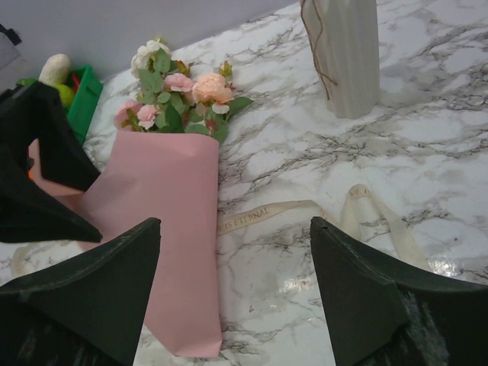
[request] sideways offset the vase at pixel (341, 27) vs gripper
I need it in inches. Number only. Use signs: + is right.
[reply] 4.4
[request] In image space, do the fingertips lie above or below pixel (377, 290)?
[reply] above
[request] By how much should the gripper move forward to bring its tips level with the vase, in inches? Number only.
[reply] 10.0
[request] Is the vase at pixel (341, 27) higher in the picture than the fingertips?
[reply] yes
